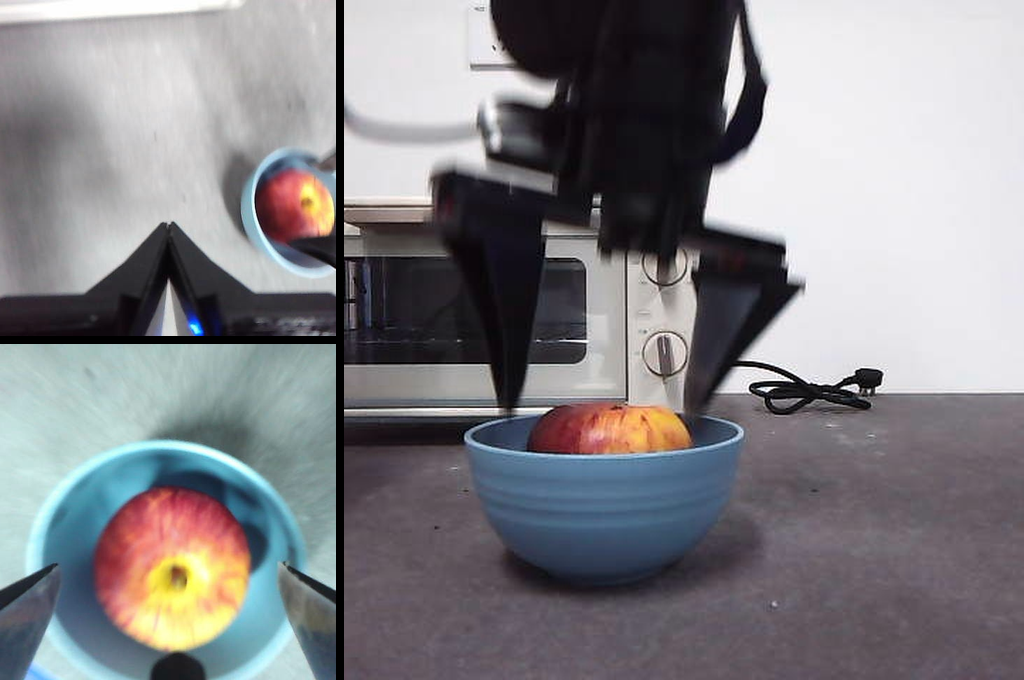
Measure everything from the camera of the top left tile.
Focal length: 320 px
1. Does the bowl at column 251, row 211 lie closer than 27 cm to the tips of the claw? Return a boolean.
true
